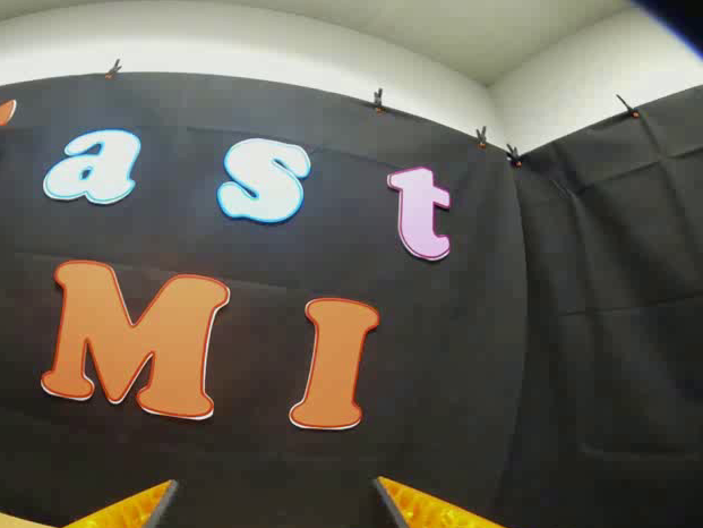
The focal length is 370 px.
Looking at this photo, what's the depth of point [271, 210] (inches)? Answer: Around 30.1 inches.
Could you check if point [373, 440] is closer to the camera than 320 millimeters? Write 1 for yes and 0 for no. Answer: 0
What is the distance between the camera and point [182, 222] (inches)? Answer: Around 26.6 inches.
